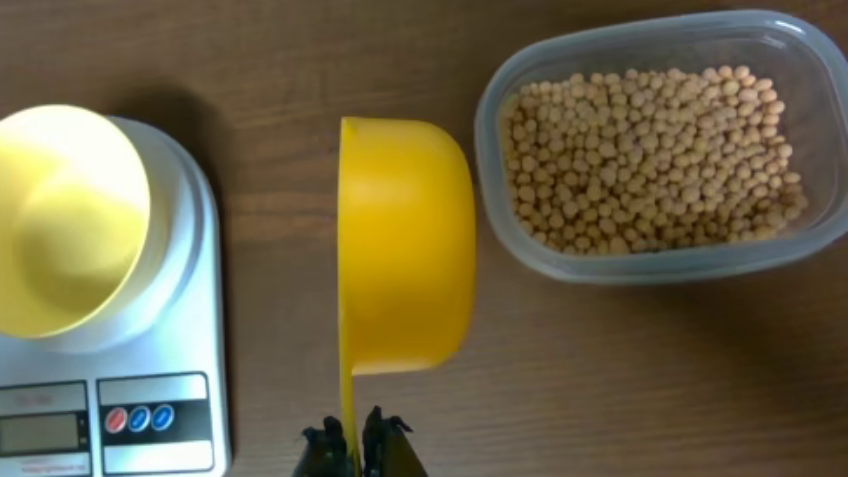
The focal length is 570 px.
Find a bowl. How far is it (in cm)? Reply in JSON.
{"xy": [767, 40], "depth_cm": 25.8}
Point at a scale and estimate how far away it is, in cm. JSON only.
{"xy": [100, 397], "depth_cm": 32.4}
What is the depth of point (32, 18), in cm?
40.8
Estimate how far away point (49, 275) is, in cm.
32.0
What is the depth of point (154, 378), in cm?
32.1
